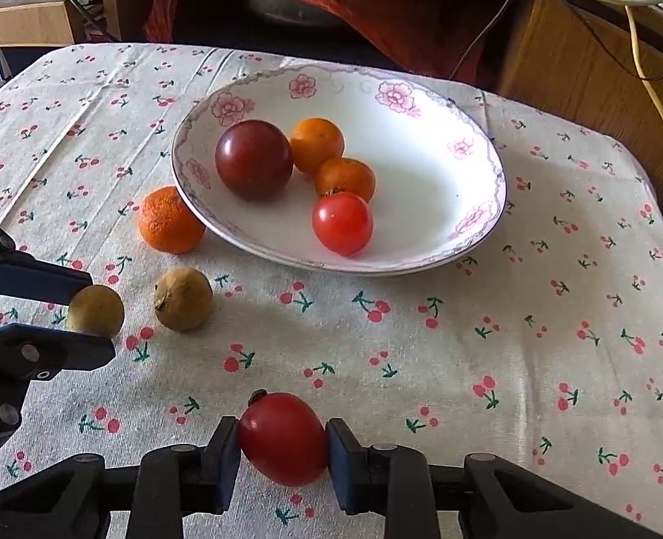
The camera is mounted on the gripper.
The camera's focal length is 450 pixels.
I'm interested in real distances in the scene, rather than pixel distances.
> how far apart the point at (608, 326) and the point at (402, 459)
That's roughly 18.8 cm.
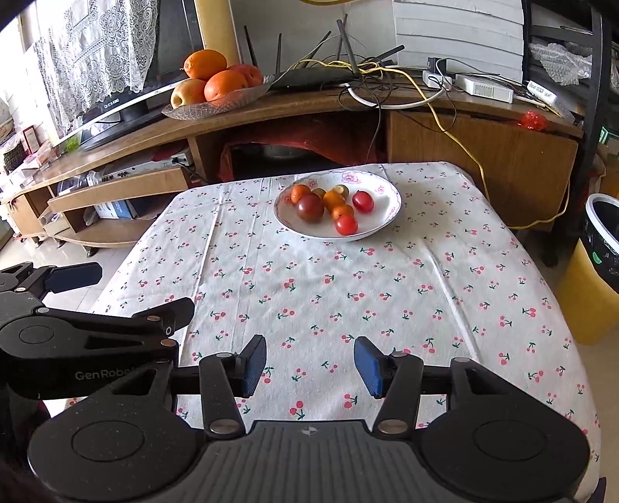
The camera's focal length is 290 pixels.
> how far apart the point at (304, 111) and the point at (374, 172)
That's roughly 16.8 cm.
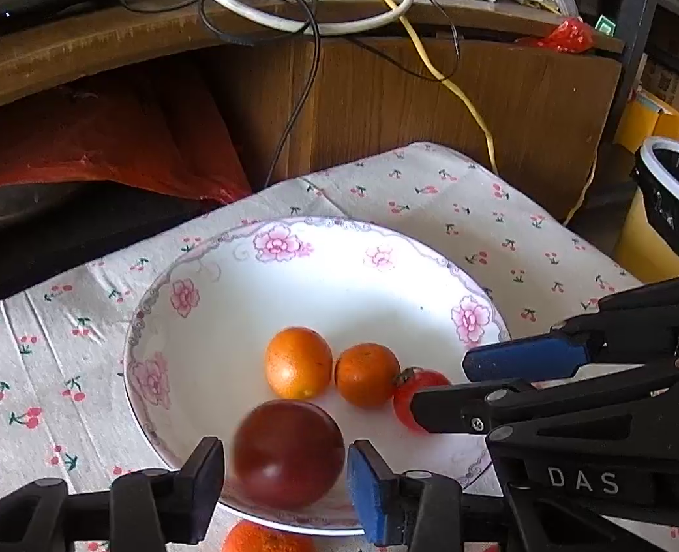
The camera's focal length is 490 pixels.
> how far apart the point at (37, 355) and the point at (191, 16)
That's roughly 21.4 cm.
